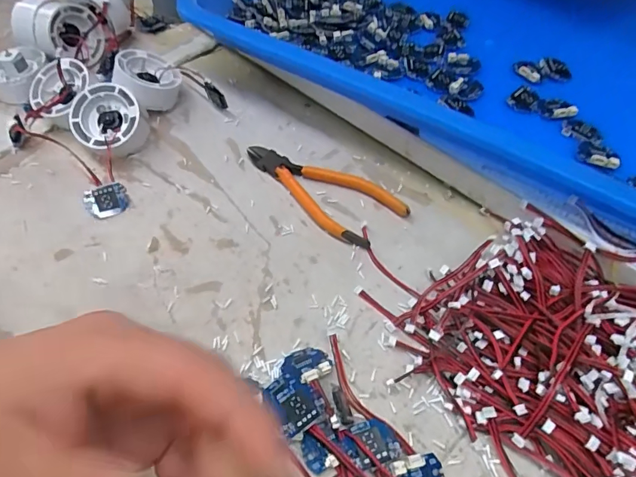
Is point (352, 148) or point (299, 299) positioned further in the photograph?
point (352, 148)

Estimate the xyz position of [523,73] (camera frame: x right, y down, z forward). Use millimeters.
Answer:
(169, -135, 368)

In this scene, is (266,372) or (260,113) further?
(260,113)

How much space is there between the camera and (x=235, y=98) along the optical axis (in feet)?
1.341

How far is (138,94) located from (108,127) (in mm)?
43

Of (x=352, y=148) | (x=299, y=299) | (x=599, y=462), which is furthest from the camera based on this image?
(x=352, y=148)

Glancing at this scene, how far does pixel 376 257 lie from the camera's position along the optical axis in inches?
12.15

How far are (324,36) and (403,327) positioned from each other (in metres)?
0.264

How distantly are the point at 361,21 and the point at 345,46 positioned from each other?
0.034 metres

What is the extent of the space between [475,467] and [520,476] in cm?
2.3

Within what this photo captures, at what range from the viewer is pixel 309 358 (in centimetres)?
26.1

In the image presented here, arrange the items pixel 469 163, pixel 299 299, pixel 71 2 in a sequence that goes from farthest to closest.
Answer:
1. pixel 71 2
2. pixel 469 163
3. pixel 299 299

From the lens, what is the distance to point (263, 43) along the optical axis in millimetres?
342

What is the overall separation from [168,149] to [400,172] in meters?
0.192

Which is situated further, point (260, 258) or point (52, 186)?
point (52, 186)

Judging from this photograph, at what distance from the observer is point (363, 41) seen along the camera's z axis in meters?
0.382

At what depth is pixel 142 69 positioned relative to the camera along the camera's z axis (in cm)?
39.4

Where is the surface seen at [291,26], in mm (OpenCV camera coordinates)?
(-23, -187, 396)

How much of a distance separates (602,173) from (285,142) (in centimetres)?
23.2

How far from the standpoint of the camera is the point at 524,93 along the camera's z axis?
351mm

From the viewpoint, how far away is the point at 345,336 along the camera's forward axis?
27.3 centimetres

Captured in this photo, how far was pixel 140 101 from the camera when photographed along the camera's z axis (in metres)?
0.382

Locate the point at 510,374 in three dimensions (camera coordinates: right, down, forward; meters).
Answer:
(0.104, 0.074, 0.243)
